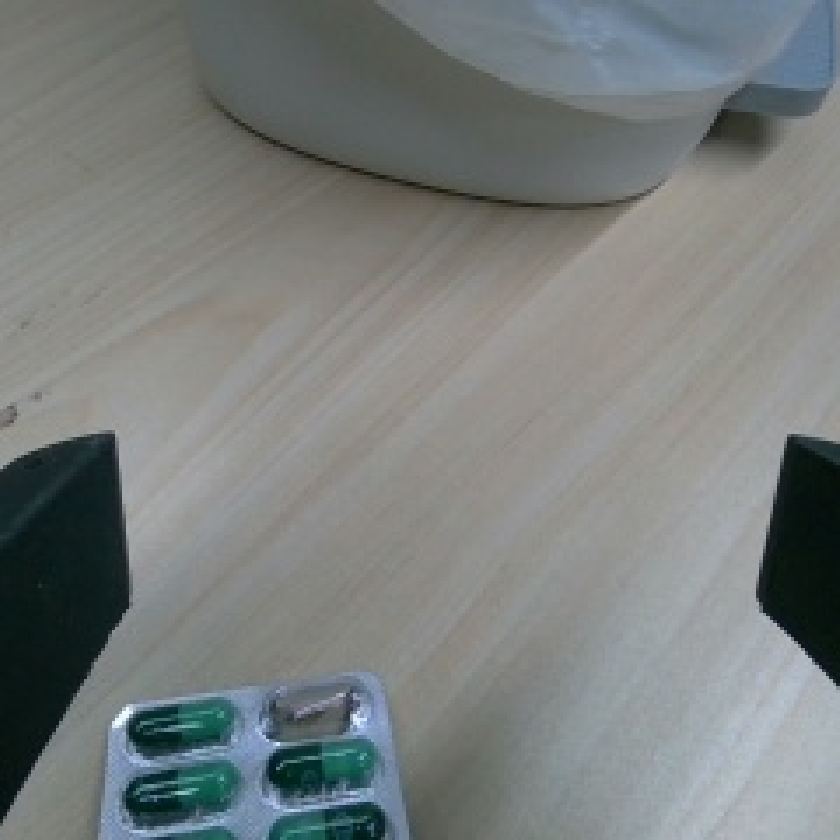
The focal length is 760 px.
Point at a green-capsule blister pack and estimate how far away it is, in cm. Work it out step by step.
Pixel: (257, 761)
Opposite edges: (110, 756), (397, 756)
Size in pixels = 397 - 110 = 287 px
Real size ≈ 5.7 cm
Depth = focal length × real size / size in pixels = 760 × 5.7 / 287 = 15.1 cm
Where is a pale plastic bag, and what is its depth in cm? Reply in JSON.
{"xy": [638, 61], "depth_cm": 17.2}
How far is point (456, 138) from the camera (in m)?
0.219
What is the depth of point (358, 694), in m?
0.159
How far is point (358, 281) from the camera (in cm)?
22.3
